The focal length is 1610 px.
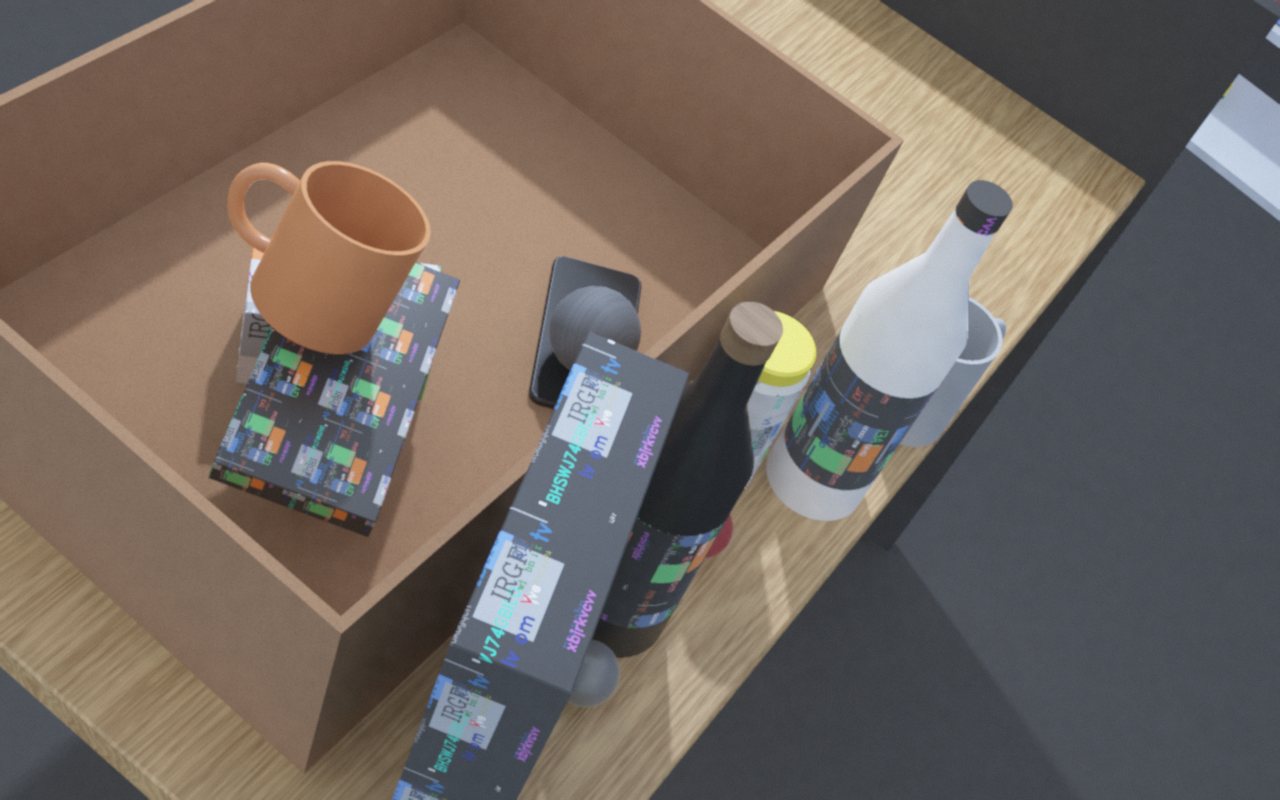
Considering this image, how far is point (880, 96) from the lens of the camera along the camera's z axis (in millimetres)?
1505

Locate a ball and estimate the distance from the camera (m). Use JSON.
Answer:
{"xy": [594, 317], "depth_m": 1.135}

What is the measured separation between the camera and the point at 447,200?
1265 millimetres

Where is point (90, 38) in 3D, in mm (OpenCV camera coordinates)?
(-750, -494, 2197)

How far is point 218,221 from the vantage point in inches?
46.76

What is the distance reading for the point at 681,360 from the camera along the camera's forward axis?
3.485 ft

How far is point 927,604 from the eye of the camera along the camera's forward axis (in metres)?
2.001

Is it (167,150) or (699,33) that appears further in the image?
(699,33)

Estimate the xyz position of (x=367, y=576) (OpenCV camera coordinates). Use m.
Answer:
(-0.176, 0.114, 1.041)

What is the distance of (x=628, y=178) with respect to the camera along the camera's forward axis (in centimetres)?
133.7

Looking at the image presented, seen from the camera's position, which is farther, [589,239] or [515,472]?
[589,239]

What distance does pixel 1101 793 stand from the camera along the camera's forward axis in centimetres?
190.1

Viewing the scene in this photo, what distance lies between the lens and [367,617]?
0.844 m

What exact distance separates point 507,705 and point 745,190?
700 millimetres

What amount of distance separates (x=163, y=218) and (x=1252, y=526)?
1.635m

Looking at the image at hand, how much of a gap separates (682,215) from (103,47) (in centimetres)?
48.8

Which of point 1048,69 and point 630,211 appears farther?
point 1048,69

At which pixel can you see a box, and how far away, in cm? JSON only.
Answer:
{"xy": [336, 412], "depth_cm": 99.6}

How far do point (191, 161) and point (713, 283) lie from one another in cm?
41.2
